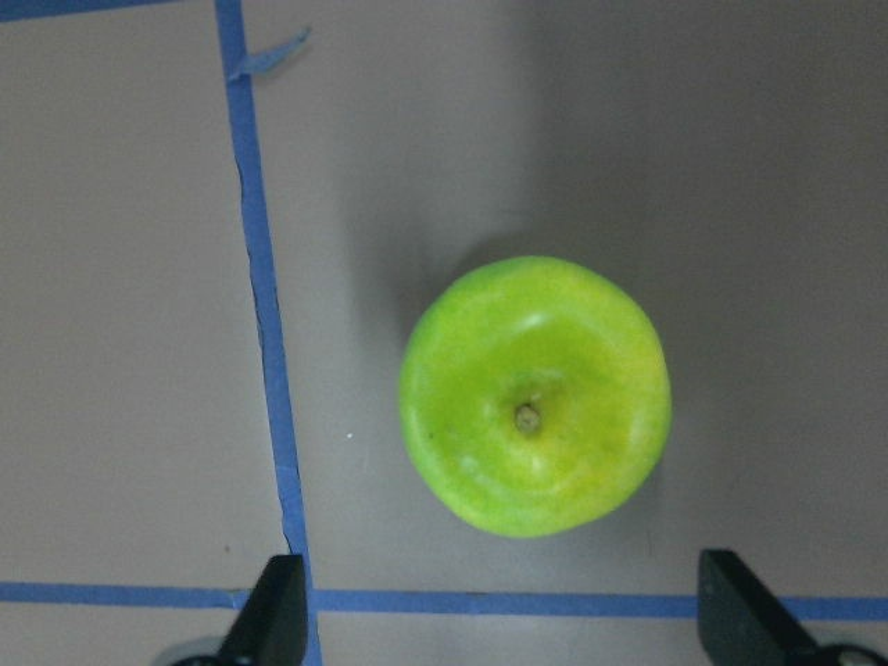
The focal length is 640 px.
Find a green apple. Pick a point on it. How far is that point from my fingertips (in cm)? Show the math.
Where the fingertips would meet: at (497, 566), depth ≈ 16.0 cm
Green apple: at (534, 401), depth ≈ 16.4 cm
Ahead = object depth − fingertip depth = 16.4 − 16.0 = 0.4 cm
Right of the fingertips ≈ 1.0 cm
Down from the fingertips ≈ -4.1 cm
Distance = √(ahead² + right² + down²) = √(0.4² + 1.0² + (-4.1)²) = 4.2 cm
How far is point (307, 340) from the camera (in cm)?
23.9
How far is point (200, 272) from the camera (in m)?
0.237
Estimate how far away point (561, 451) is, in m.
0.164
